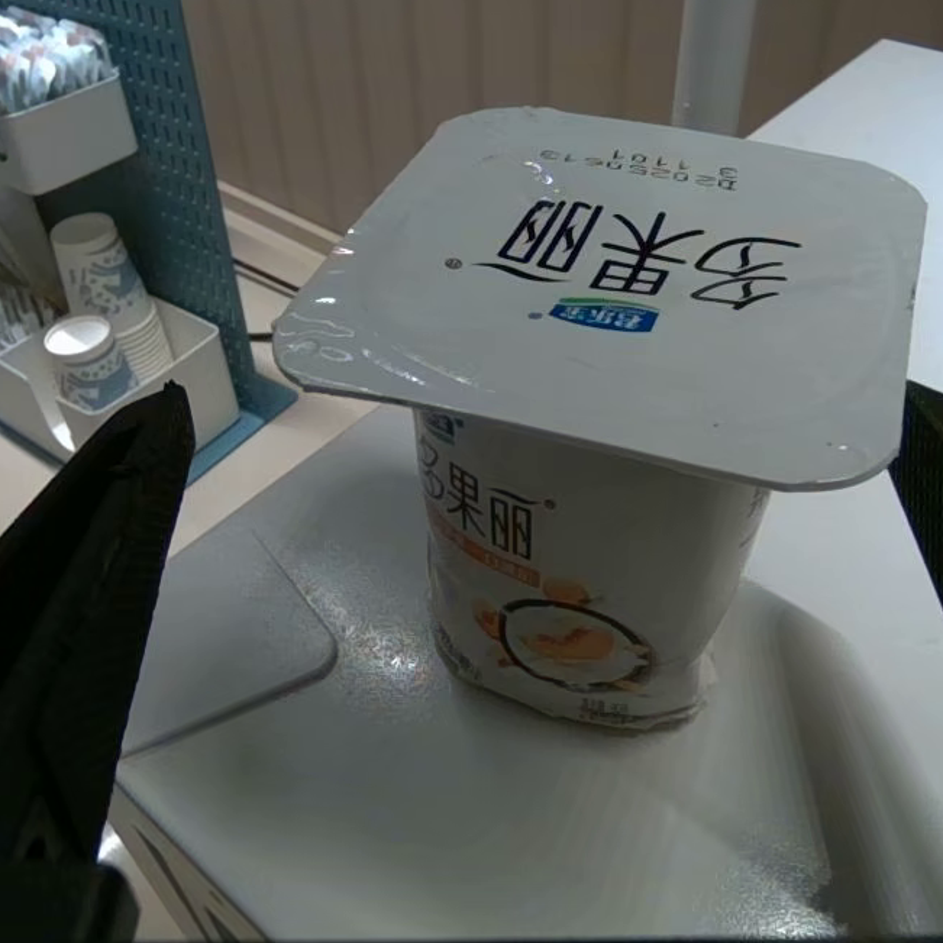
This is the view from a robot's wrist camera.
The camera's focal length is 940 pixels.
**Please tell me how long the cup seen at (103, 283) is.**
10.2 cm

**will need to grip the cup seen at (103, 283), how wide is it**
6.2 cm

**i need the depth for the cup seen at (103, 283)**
81.3 cm

